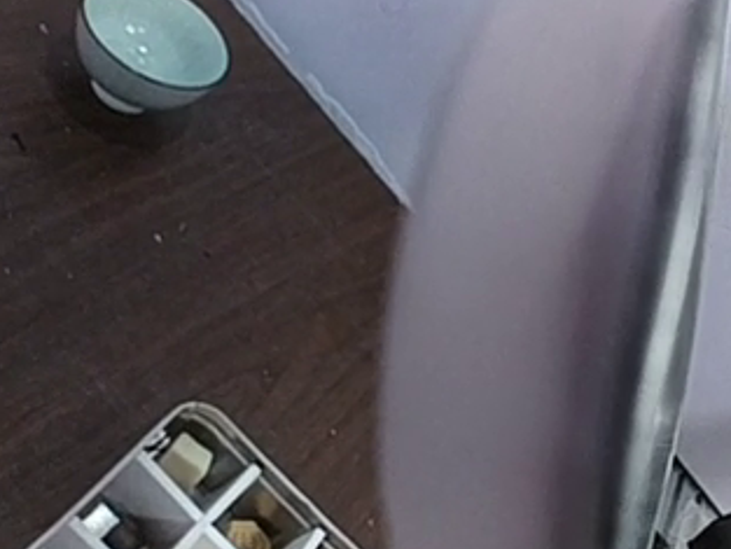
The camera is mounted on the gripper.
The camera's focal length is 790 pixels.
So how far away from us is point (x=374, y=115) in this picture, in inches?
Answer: 29.2 inches
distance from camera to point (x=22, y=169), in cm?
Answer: 44.2 centimeters
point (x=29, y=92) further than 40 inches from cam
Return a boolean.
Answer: false
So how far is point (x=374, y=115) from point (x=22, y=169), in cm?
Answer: 37.8 centimeters
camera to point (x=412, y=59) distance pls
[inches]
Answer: 27.7 inches
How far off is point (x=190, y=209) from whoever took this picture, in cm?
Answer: 51.3 centimeters
